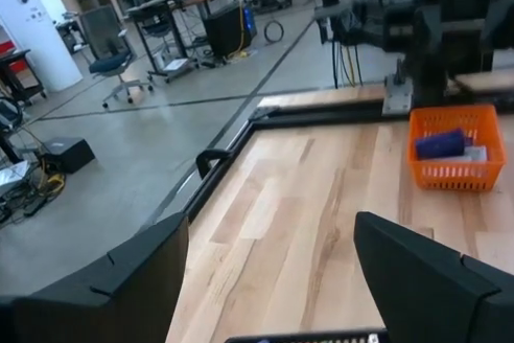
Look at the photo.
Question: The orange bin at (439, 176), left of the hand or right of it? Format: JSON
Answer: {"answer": "right"}

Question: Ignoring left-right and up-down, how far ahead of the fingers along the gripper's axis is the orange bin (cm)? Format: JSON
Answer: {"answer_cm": 32.8}

